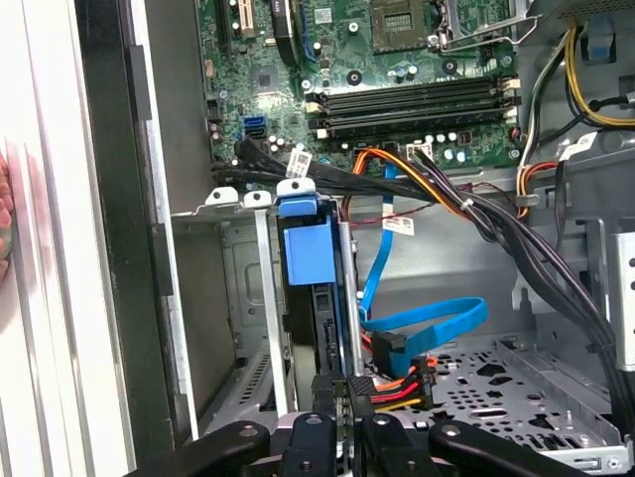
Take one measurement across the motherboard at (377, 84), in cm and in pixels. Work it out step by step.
True size ~ 24.3 cm
Edge pixels: (205, 84), (519, 84)
Size in the image = 519 - 205 = 314 px
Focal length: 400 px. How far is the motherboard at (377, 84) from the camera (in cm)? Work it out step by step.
Distance from the camera = focal length * true size / size in the image = 400 * 24.3 / 314 = 31.0 cm
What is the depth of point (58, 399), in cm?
35.8
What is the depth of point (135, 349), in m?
0.169
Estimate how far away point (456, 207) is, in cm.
26.0
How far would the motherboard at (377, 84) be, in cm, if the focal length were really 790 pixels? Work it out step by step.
Distance from the camera = focal length * true size / size in the image = 790 * 24.3 / 314 = 61.1 cm
